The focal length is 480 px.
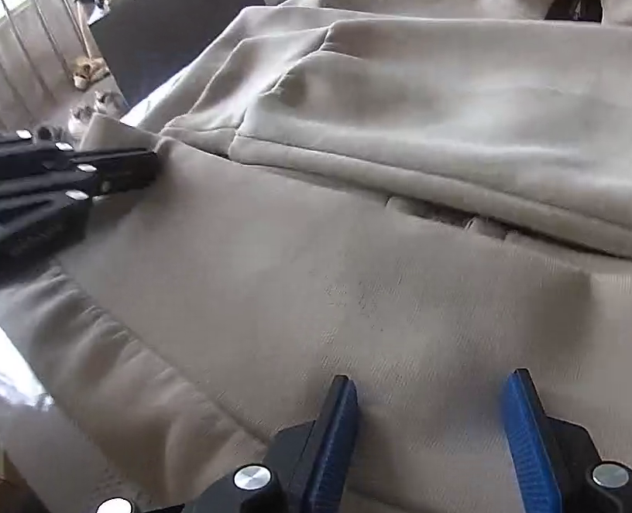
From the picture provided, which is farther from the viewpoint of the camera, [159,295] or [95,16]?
[95,16]

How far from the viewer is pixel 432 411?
0.117 m

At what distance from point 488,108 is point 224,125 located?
0.130 metres

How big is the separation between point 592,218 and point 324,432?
0.339ft

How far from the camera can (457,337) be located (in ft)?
0.416

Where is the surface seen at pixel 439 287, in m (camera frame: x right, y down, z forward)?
(0.037, 0.009, 0.138)

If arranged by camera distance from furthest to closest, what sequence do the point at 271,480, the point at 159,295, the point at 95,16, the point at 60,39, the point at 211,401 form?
the point at 60,39 > the point at 95,16 > the point at 159,295 > the point at 211,401 > the point at 271,480

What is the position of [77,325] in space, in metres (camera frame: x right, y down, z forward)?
(-0.102, 0.027, 0.182)

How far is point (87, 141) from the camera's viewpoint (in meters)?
0.258

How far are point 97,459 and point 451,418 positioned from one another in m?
0.126

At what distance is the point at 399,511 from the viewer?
10.4 cm

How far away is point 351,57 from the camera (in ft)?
0.810

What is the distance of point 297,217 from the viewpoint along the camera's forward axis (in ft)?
0.586

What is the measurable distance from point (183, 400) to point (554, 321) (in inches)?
4.56

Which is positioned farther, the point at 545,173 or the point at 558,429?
the point at 545,173

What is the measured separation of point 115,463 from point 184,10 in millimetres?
1515

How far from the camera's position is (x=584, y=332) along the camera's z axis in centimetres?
11.6

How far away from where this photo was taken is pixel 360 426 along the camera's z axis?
0.120 metres

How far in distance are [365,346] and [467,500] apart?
0.173 feet

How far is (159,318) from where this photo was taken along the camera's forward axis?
17.2cm

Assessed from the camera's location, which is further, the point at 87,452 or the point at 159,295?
the point at 159,295

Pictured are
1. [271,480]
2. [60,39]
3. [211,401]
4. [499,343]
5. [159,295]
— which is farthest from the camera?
[60,39]

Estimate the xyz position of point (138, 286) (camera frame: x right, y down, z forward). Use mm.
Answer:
(-74, 12, 187)
